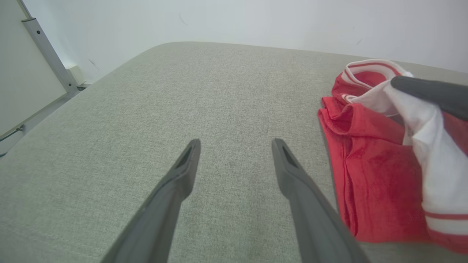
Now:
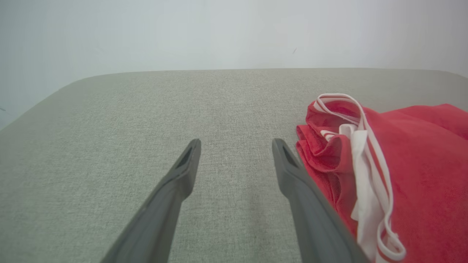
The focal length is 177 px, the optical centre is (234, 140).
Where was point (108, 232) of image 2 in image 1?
[216, 139]
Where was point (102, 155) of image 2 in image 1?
[204, 93]
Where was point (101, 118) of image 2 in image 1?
[197, 70]
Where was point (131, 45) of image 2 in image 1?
[207, 19]
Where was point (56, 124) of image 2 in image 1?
[161, 69]
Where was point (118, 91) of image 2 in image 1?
[205, 53]
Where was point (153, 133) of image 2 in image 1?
[241, 85]
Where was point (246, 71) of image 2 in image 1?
[315, 51]
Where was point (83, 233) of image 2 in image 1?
[198, 137]
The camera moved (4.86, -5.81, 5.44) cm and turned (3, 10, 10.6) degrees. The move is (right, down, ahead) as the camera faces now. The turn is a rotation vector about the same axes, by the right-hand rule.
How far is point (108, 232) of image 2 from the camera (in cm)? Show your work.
Same point in image 1: (216, 139)
Lens distortion: small
Corrected for the turn = (216, 139) rotated by (-3, -10, -10.6) degrees = (185, 155)
Disparity in x = 185 - 108 = 77 px
Pixels from centre = 185 - 234 = -49 px
Depth = (focal length × move right - pixels from centre × move ahead) / disparity = (177 × 4.86 - (-49) × 5.44) / 77 = (860.22 - (-266.56)) / 77 = 1126.78 / 77 = 14.6 cm
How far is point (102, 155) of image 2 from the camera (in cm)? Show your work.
Same point in image 1: (204, 93)
Lens distortion: small
Corrected for the turn = (204, 93) rotated by (-3, -10, -10.6) degrees = (164, 110)
Disparity in x = 164 - 102 = 62 px
Pixels from centre = 164 - 234 = -70 px
Depth = (focal length × move right - pixels from centre × move ahead) / disparity = (177 × 4.86 - (-70) × 5.44) / 62 = (860.22 - (-380.8)) / 62 = 1241.02 / 62 = 20.0 cm
